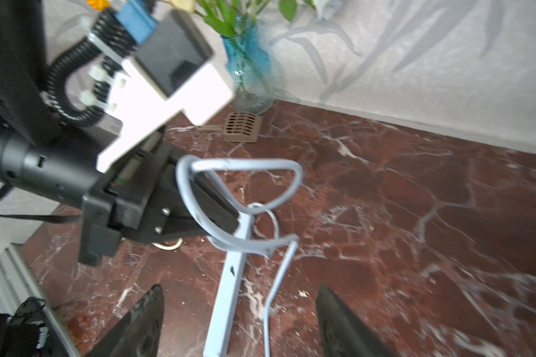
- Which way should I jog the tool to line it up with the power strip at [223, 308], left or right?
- left
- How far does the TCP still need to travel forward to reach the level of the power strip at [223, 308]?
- 151 mm
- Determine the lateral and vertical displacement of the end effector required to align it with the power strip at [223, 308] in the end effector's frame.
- 27 mm left and 250 mm down
